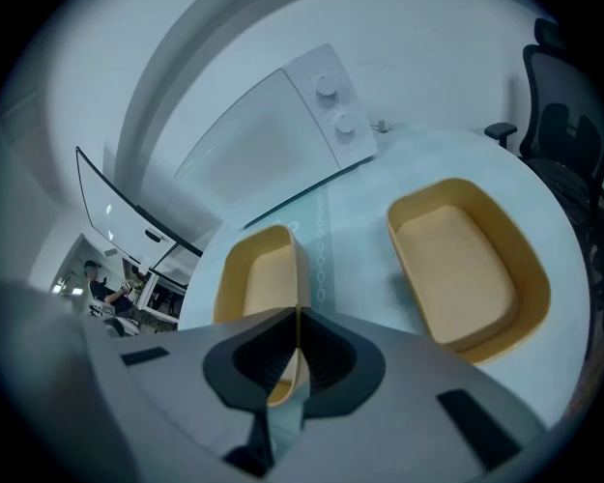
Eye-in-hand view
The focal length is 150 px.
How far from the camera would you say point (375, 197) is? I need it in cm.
23.1 centimetres
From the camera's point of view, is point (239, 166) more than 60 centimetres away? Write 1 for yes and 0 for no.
0
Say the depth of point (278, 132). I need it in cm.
24.3 centimetres
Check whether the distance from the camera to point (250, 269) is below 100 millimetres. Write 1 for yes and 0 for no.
0
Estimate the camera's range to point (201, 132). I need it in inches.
20.5 inches
